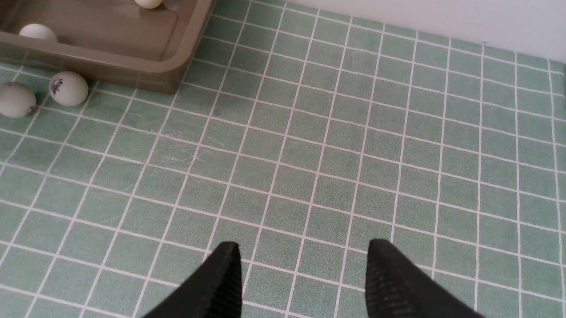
> how far away is the spot at (35, 117) from the camera in this shot
1. 47.5 cm
2. 82.3 cm
1. 47.5 cm
> From the viewpoint of this shot, is the spot at (496, 128) under 100 cm away?
1. Yes
2. No
1. Yes
> How far from the camera would you say the spot at (551, 123) is?
1. 54.3 cm
2. 28.5 cm
1. 54.3 cm
> is the spot at (488, 237) behind the spot at (350, 88) depth-wise
1. No
2. Yes
1. No
> At what distance from the camera does the spot at (216, 143) appear?
1. 14.5 cm
2. 7.9 cm
3. 26.5 cm
4. 48.3 cm
4. 48.3 cm
> Checking: how far is the spot at (239, 160) from my camera right now?
1. 376.1 cm
2. 188.9 cm
3. 47.6 cm
4. 94.9 cm
3. 47.6 cm
